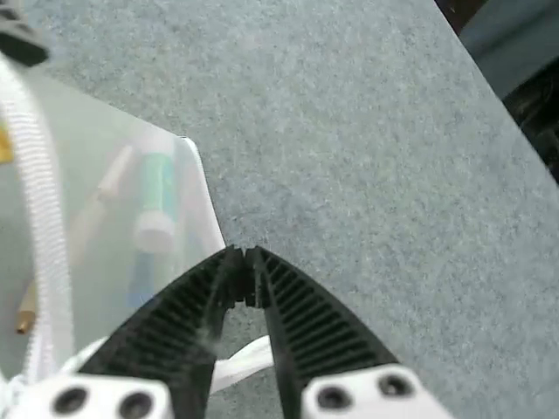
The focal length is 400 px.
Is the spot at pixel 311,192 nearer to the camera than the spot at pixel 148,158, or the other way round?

The spot at pixel 148,158 is nearer the lens.

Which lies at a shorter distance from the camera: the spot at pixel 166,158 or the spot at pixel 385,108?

The spot at pixel 166,158 is closest.

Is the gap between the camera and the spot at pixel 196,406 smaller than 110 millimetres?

Yes

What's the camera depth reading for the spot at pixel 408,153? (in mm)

It's 391 millimetres away.

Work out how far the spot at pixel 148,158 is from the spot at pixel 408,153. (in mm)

Around 245 millimetres, point to point.

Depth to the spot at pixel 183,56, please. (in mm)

It's 342 millimetres away.

